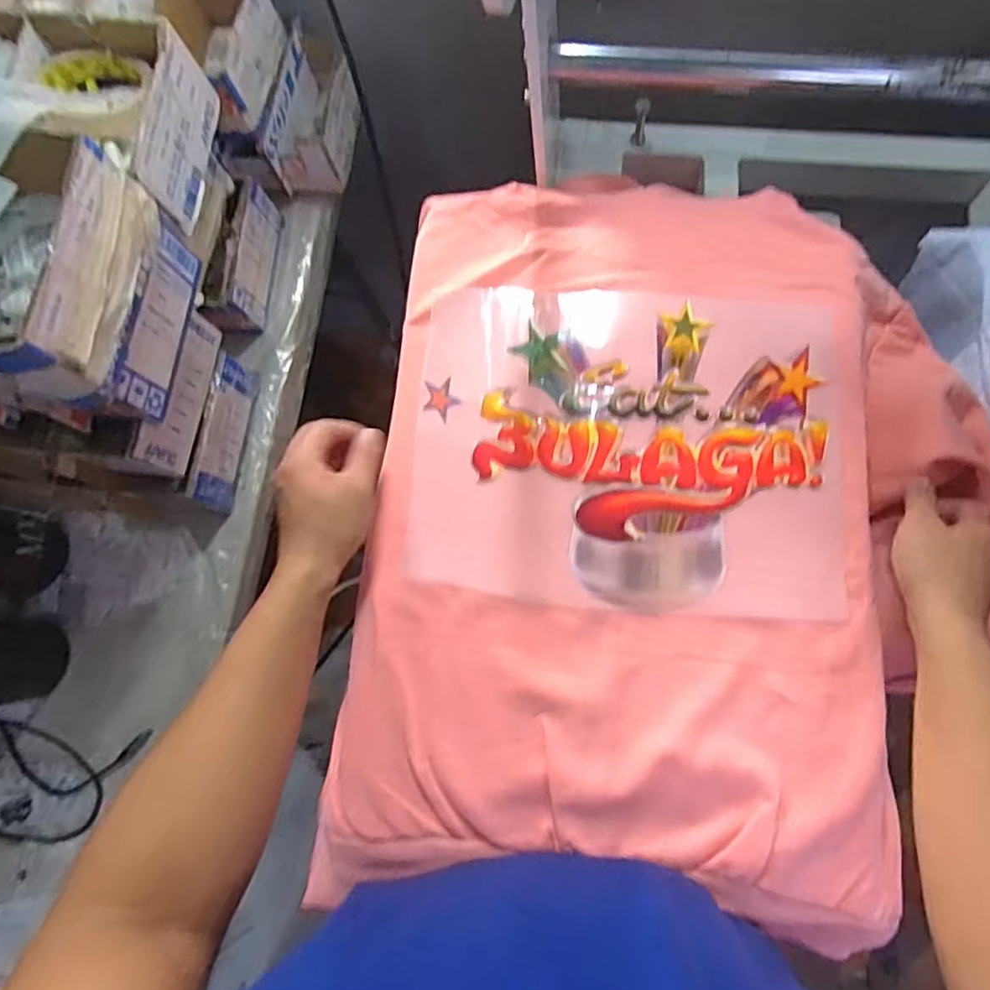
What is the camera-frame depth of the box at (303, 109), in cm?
69.7
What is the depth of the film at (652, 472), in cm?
50.1
